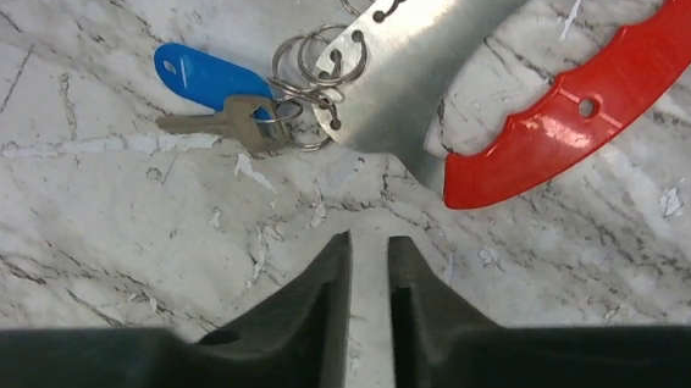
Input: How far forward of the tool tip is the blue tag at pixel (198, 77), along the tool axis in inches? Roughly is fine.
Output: 2 in
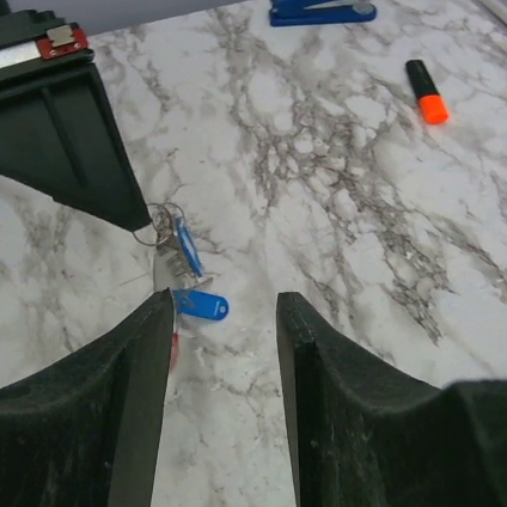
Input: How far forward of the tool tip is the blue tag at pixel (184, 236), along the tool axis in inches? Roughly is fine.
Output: 9 in
